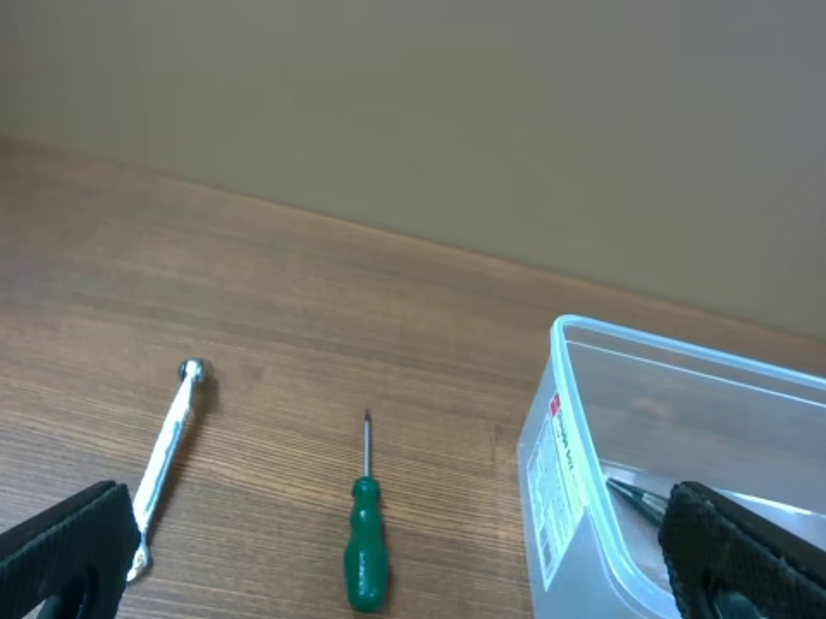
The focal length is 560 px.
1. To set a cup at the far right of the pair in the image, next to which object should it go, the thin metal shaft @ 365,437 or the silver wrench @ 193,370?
the thin metal shaft
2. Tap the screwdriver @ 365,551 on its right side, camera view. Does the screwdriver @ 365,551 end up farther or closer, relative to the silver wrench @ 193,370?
closer
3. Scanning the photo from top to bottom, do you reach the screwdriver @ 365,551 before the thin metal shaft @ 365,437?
no
